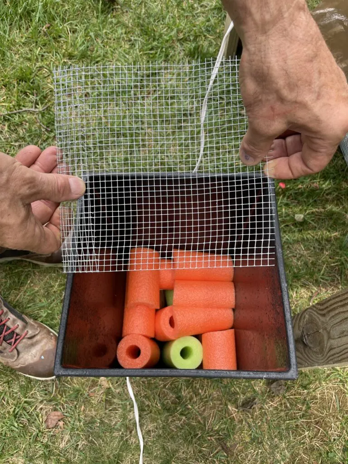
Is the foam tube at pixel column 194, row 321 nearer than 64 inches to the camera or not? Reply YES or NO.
YES
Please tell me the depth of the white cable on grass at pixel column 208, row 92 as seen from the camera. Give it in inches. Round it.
31
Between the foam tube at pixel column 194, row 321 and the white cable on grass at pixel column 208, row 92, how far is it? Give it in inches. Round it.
14
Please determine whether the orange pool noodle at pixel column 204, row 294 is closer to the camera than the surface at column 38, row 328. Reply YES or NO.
YES
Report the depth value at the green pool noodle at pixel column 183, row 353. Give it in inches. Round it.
31
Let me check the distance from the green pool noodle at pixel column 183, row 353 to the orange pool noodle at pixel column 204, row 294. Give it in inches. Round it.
4
